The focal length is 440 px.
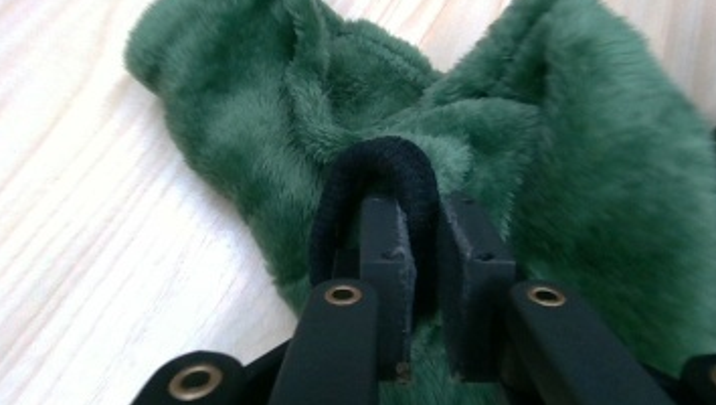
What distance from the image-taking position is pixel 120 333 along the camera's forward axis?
0.135 metres

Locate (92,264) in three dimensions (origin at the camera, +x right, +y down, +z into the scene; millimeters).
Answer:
(-84, 19, 142)

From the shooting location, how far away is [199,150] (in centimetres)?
13.9

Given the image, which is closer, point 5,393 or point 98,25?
point 5,393

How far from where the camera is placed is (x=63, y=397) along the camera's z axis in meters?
0.127

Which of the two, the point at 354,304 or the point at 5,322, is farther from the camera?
the point at 5,322

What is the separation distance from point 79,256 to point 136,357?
3.8 centimetres

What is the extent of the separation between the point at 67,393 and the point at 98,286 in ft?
0.100

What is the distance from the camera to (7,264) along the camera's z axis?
0.460 feet

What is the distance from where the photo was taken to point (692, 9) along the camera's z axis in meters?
0.209

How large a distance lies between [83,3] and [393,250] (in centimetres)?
17.9

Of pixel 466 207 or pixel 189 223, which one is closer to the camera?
pixel 466 207

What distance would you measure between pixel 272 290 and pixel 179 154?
0.199 feet

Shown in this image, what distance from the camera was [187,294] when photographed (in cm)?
14.0

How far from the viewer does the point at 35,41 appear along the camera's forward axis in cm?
17.3

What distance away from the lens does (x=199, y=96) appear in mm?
144

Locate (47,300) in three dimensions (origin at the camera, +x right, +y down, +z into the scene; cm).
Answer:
(-9.4, 3.0, 13.7)

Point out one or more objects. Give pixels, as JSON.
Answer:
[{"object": "black elastic band", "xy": [379, 185]}]
